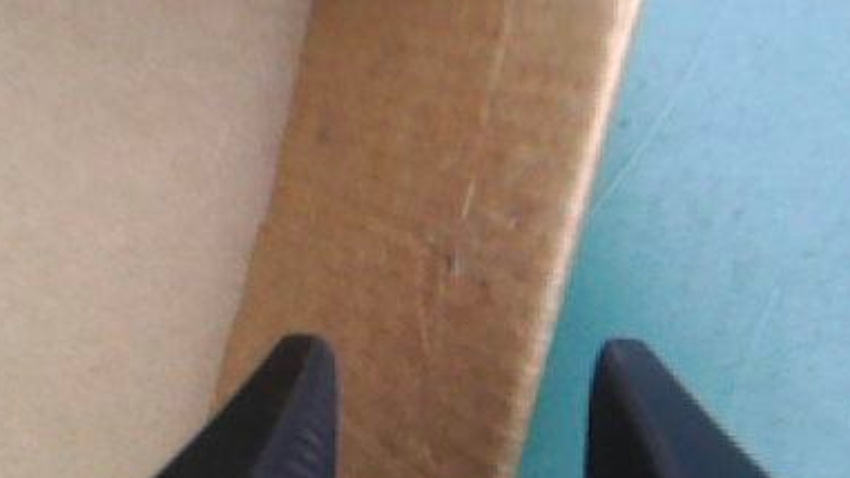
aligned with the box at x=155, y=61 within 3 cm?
No.
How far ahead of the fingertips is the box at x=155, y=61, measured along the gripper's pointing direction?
13.5 cm along the approach axis.
